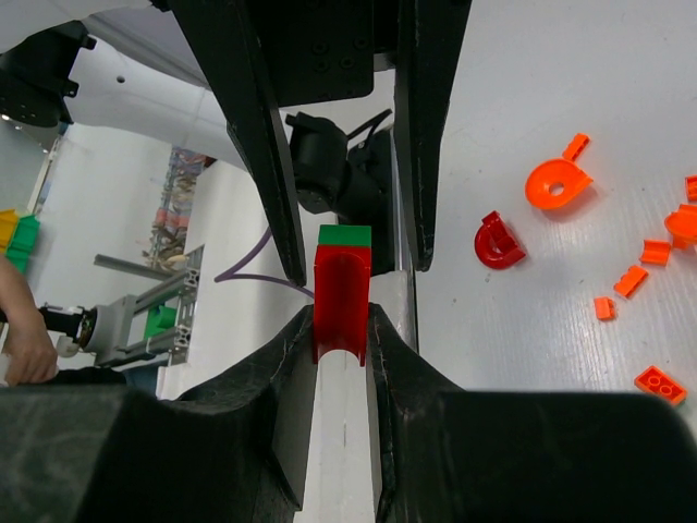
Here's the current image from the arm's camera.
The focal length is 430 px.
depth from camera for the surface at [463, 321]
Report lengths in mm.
410
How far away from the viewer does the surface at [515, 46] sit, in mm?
466
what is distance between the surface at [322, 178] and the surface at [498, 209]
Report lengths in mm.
178
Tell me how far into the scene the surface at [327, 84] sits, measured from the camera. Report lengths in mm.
165
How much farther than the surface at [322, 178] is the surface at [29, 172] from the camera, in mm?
1633
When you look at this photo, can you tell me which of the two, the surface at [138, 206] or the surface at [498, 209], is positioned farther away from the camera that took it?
surface at [138, 206]
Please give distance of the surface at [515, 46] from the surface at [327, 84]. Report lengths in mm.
391
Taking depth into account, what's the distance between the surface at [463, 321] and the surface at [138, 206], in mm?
2281
